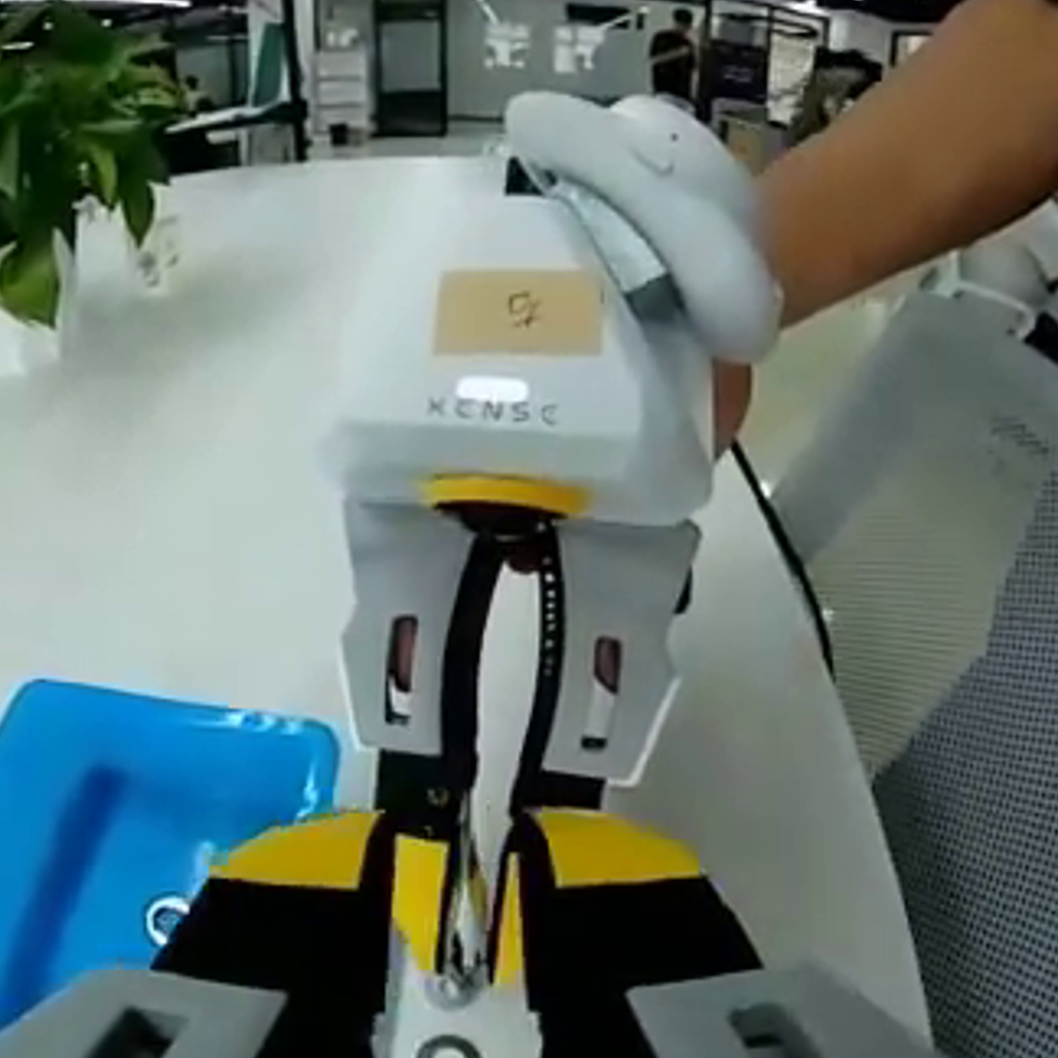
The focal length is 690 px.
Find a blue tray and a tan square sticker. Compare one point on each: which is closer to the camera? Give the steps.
Blue tray: pixel (106, 795), depth ≈ 22.7 cm
Tan square sticker: pixel (491, 311), depth ≈ 10.1 cm
Comparison: 10.1 < 22.7
Closer: tan square sticker
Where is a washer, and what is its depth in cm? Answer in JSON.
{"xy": [432, 1046], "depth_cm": 16.2}
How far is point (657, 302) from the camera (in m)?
0.108
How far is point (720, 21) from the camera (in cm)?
457.8
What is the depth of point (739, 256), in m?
0.097
